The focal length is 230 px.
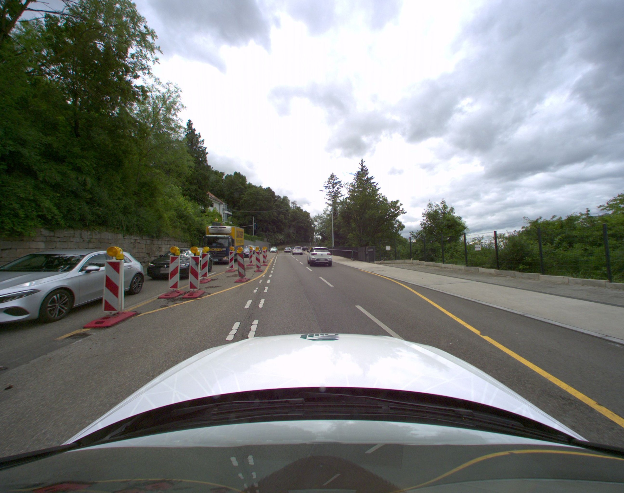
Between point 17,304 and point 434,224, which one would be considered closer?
point 17,304

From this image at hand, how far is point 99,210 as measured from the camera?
1101 cm

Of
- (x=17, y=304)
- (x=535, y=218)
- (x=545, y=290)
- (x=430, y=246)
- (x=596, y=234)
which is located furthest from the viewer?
(x=430, y=246)

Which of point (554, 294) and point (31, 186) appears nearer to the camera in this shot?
point (554, 294)

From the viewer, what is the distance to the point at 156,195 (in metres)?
17.0

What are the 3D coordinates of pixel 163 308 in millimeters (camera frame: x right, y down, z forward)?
(-3836, 1573, 5852)

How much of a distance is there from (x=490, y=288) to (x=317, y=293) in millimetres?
6135

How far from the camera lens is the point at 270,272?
46.7 feet

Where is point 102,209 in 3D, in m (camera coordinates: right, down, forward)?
(-10.26, -1.69, 11.21)

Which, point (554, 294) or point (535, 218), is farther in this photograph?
point (535, 218)

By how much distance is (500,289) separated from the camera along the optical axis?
7990 millimetres

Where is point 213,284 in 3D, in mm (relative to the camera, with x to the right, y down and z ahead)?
(-4231, 1611, 9634)

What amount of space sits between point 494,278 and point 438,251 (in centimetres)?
995

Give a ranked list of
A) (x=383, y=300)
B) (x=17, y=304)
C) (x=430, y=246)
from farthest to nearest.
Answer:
(x=430, y=246), (x=383, y=300), (x=17, y=304)

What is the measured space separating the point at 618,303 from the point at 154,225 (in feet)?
70.1

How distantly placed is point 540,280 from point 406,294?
6.59 metres

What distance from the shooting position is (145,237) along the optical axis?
1509 centimetres

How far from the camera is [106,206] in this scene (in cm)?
1158

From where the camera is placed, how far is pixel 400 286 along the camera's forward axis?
9168 mm

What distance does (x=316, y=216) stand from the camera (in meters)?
66.6

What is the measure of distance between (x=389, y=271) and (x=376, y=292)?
22.6ft

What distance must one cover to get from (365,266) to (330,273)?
563cm

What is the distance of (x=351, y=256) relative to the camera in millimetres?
27371
